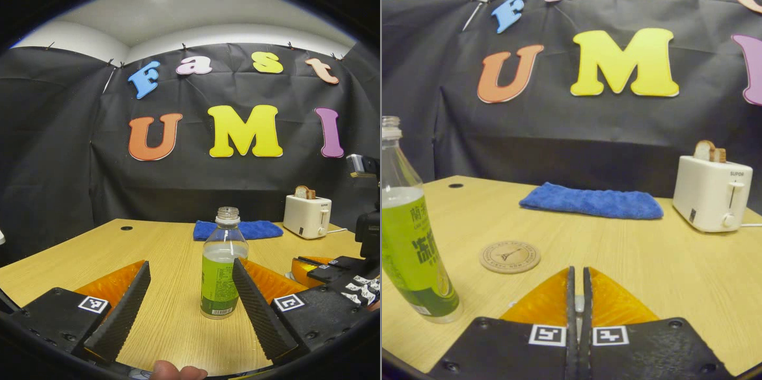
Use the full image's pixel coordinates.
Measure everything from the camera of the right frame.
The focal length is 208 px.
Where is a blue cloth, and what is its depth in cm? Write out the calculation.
Pixel: (590, 202)
Opposite edges: (528, 195), (661, 208)
Size in pixels = √((661 - 528)² + (208 - 195)²) = 134 px
Physical size ≈ 35.2 cm
Depth = focal length · physical size / size in pixels = 208 · 35.2 / 134 = 54.6 cm
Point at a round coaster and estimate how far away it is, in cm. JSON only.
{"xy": [509, 257], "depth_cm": 26.5}
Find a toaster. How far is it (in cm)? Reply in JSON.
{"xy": [712, 193], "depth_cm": 36.1}
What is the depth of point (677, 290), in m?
0.207
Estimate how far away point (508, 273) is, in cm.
23.1
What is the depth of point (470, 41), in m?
0.787
